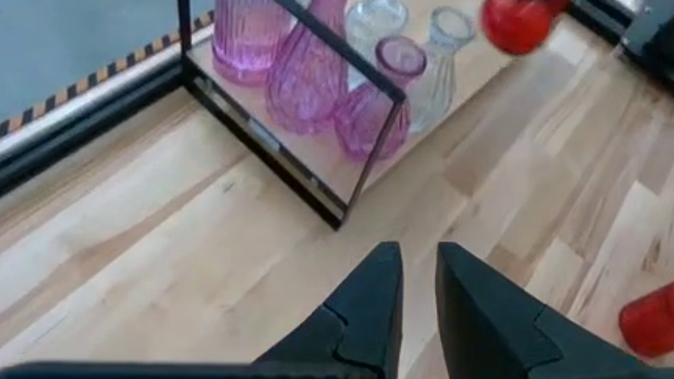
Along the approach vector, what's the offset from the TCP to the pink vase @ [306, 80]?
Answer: 29.6 centimeters.
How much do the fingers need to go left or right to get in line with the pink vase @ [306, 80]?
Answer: 6.6 centimeters to the left.
